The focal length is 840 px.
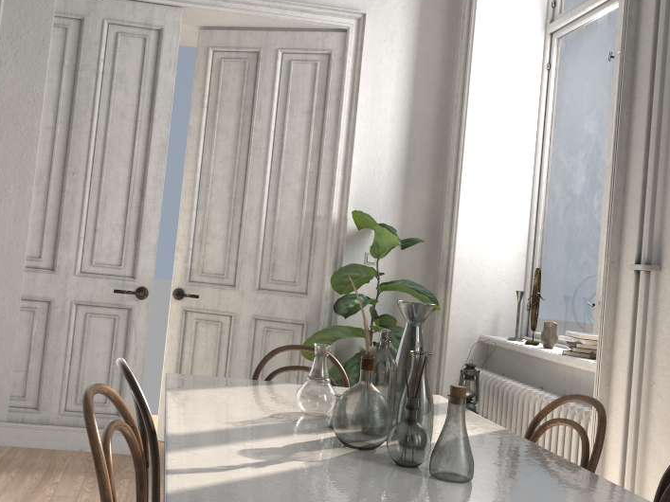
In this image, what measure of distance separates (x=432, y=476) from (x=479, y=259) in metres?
3.33

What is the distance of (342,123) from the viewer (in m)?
5.41

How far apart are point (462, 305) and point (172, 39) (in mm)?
2458

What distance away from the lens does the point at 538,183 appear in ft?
17.2

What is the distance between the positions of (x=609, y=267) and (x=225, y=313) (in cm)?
286

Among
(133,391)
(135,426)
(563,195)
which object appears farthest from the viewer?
(563,195)

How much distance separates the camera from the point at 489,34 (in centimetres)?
524

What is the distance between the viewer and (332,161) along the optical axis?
5.43 metres

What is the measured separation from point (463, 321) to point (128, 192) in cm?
222

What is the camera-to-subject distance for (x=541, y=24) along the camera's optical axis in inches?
209

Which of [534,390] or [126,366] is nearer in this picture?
[126,366]

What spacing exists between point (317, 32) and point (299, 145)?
75cm

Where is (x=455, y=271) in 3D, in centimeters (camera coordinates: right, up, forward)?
(73, -12, 518)

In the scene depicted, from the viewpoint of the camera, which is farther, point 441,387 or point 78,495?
point 441,387

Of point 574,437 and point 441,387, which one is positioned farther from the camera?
point 441,387

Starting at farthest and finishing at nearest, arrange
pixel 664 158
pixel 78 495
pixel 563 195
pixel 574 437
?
1. pixel 563 195
2. pixel 78 495
3. pixel 574 437
4. pixel 664 158

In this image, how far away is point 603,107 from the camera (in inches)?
182

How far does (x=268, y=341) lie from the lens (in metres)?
5.48

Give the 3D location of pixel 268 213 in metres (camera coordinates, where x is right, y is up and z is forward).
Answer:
(-0.44, 0.25, 5.52)

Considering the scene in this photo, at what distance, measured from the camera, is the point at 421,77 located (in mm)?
5531

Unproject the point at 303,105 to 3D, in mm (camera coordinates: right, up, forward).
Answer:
(-206, 959, 5507)

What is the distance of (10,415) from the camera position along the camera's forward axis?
5024mm

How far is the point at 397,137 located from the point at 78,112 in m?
2.04
